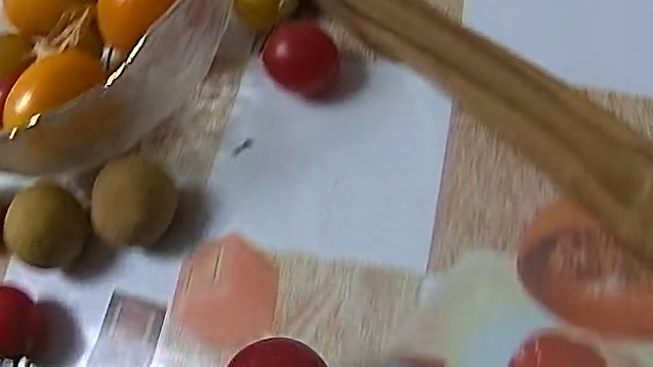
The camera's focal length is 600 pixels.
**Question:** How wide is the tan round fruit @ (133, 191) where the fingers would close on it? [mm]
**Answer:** Close to 24 millimeters.

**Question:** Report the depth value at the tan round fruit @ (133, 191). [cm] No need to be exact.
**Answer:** About 16 centimeters.

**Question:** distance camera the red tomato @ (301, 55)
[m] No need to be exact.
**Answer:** 0.16 meters from the camera.

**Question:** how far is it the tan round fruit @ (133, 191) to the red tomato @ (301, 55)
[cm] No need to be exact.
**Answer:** Estimated: 6 centimeters.

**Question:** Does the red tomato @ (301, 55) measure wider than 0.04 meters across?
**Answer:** no

